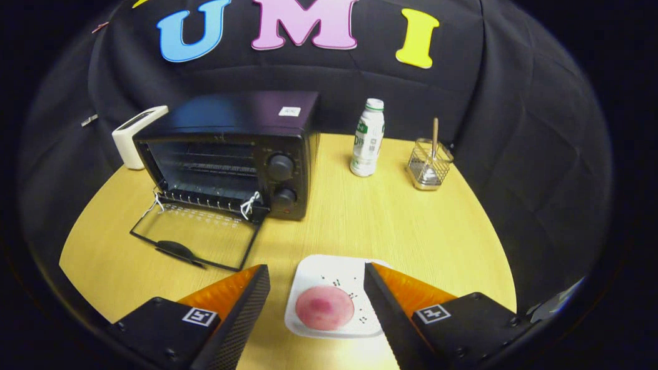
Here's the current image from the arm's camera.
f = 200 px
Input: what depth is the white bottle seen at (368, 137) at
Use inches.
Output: 16.5 in
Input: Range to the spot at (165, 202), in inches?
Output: 12.8 in
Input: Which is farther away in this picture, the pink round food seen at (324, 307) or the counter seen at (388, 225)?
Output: the counter
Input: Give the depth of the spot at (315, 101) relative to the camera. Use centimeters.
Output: 35.5 cm
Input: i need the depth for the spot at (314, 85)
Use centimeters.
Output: 64.4 cm
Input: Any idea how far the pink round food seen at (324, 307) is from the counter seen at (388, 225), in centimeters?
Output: 20.6 cm
